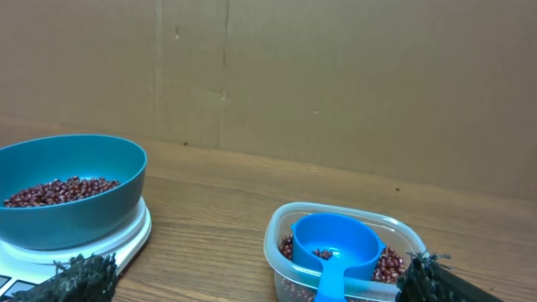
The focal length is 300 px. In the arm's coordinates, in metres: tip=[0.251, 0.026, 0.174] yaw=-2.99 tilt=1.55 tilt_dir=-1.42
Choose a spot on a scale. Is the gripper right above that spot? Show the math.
Scale: pixel (12, 268)
Spot straight below the gripper: below the picture
Error right in the picture ≈ -0.222 m
Error up in the picture ≈ 0.136 m
Picture right, in the arm's axes = (cos(yaw), sin(yaw)) = (cos(-2.99), sin(-2.99)) = (-0.989, -0.151)
Picture up, in the arm's axes = (-sin(yaw), cos(yaw)) = (0.151, -0.989)
Move = error right * picture right + error up * picture up = -0.222 * (-0.989, -0.151) + 0.136 * (0.151, -0.989) = (0.240, -0.101) m
Target = tip + move = (0.251, 0.026) + (0.240, -0.101) = (0.491, -0.075) m
Distance to move = sqrt(0.240^2 + (-0.101)^2) = 0.260 m
Lined up (within 0.02 m)? 0.260 >= 0.02, so no
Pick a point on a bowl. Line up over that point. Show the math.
Bowl: pixel (60, 225)
Spot straight below the gripper: below the picture
Error right in the picture ≈ -0.170 m
Error up in the picture ≈ 0.141 m
Picture right, in the arm's axes = (cos(yaw), sin(yaw)) = (cos(-2.99), sin(-2.99)) = (-0.989, -0.151)
Picture up, in the arm's axes = (-sin(yaw), cos(yaw)) = (0.151, -0.989)
Move = error right * picture right + error up * picture up = -0.170 * (-0.989, -0.151) + 0.141 * (0.151, -0.989) = (0.189, -0.114) m
Target = tip + move = (0.251, 0.026) + (0.189, -0.114) = (0.440, -0.088) m
Distance to move = sqrt(0.189^2 + (-0.114)^2) = 0.221 m
Already lined up (within 0.02 m)? 0.221 >= 0.02, so no
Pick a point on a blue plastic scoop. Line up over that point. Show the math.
Blue plastic scoop: pixel (333, 232)
Spot straight below the gripper: below the picture
Error right in the picture ≈ 0.094 m
Error up in the picture ≈ 0.200 m
Picture right, in the arm's axes = (cos(yaw), sin(yaw)) = (cos(-2.99), sin(-2.99)) = (-0.989, -0.151)
Picture up, in the arm's axes = (-sin(yaw), cos(yaw)) = (0.151, -0.989)
Move = error right * picture right + error up * picture up = 0.094 * (-0.989, -0.151) + 0.200 * (0.151, -0.989) = (-0.063, -0.212) m
Target = tip + move = (0.251, 0.026) + (-0.063, -0.212) = (0.188, -0.186) m
Distance to move = sqrt((-0.063)^2 + (-0.212)^2) = 0.221 m
Already lined up (within 0.02 m)? 0.221 >= 0.02, so no
